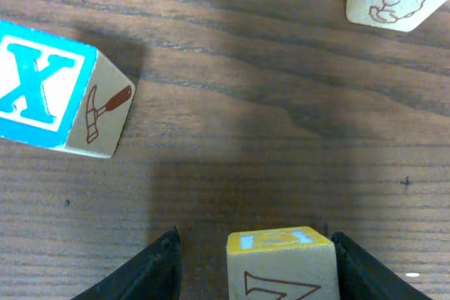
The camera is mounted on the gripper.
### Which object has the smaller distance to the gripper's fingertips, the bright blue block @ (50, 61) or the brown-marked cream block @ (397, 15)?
the bright blue block

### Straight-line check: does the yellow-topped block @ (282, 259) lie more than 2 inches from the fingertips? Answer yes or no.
no

